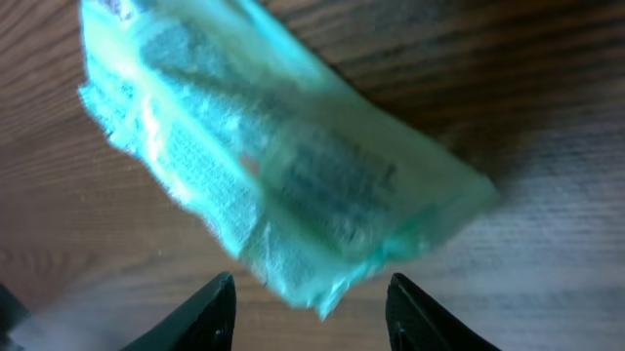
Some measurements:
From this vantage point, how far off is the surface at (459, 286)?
11cm
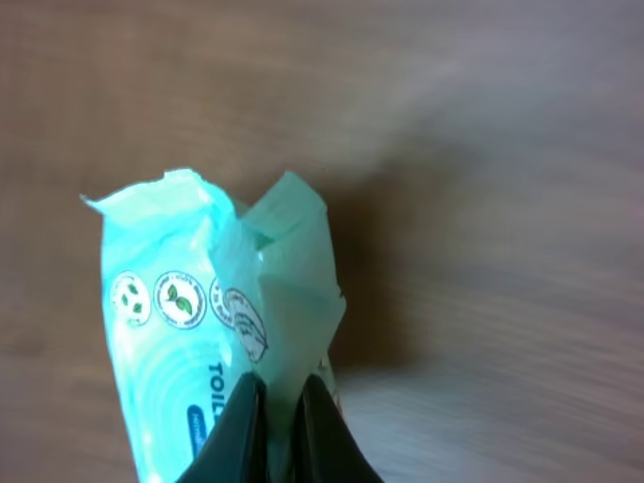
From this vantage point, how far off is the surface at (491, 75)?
14cm
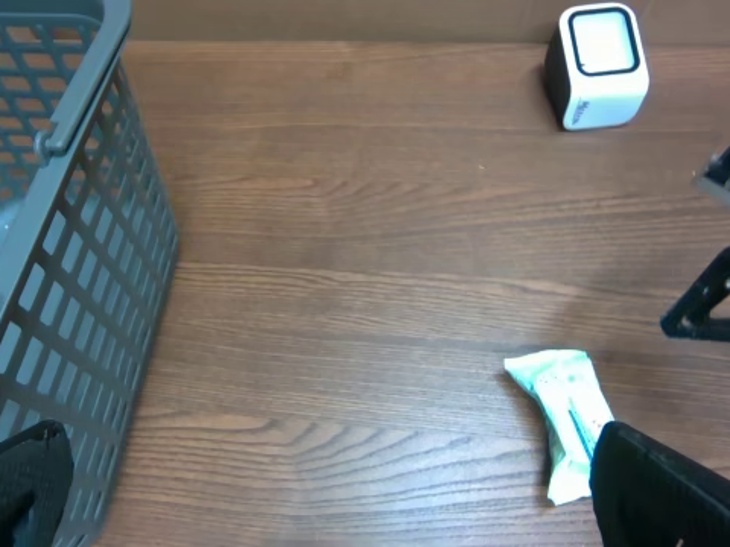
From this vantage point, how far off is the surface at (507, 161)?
60cm
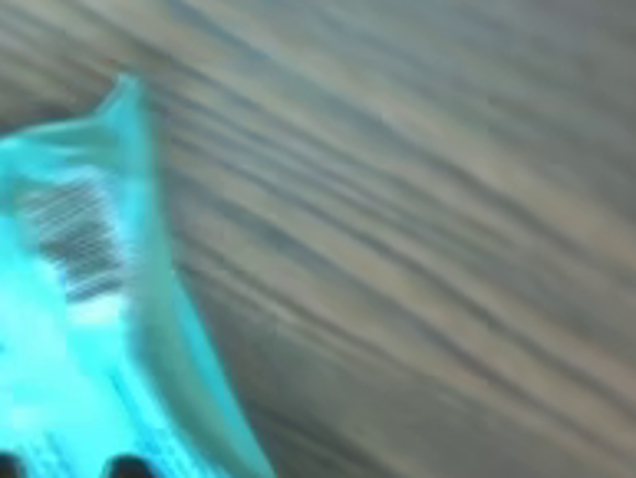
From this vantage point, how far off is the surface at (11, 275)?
18cm
